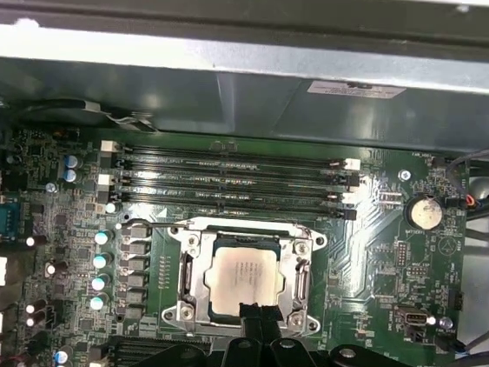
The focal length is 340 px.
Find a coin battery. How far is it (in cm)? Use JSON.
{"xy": [422, 210], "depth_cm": 22.0}
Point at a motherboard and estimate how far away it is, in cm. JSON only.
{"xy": [370, 263], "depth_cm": 22.6}
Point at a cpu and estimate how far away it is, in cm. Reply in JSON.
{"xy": [245, 276], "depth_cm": 21.7}
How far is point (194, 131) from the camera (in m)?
0.23
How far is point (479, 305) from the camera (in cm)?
23.9
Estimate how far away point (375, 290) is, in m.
0.23
